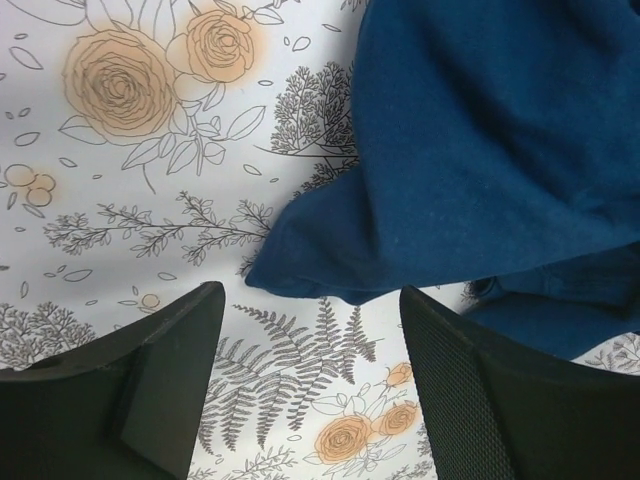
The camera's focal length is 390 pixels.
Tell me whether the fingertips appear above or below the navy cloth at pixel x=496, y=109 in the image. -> Below.
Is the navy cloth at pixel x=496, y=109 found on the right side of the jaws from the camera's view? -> Yes.
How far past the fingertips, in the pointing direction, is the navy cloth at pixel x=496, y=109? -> 60 millimeters.
